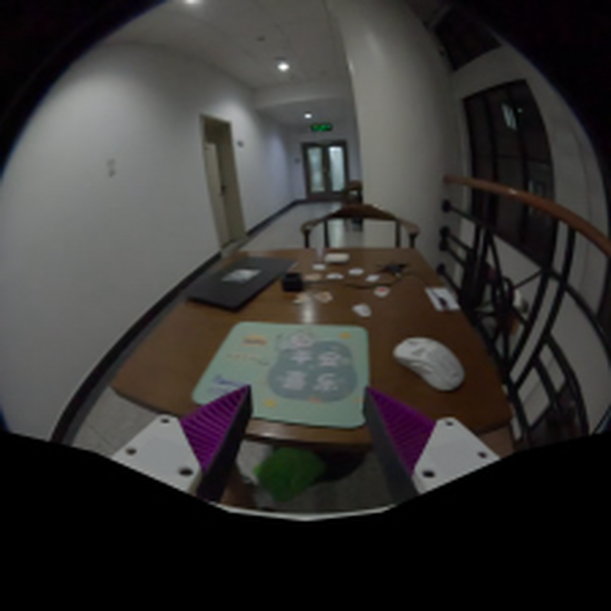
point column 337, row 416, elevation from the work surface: 0.0 cm
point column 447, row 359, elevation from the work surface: 3.1 cm
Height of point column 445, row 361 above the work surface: 3.1 cm
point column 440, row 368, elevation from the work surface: 2.8 cm
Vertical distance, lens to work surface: 27.6 cm
